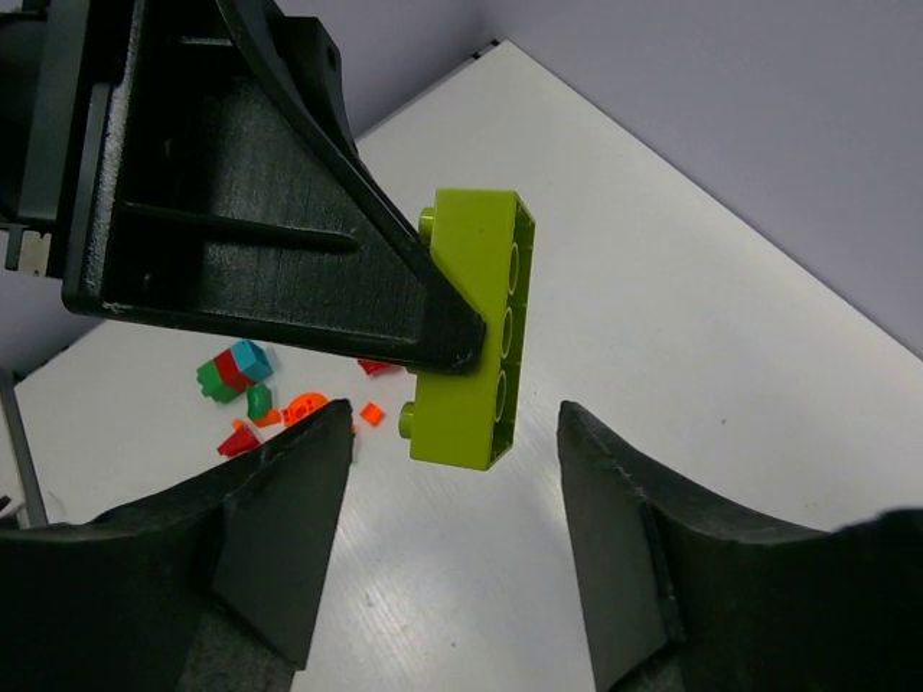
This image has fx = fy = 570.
**Say how far the tool tip is from the lime green lego @ <466, 415>. [inches]**
It's 0.8 in.

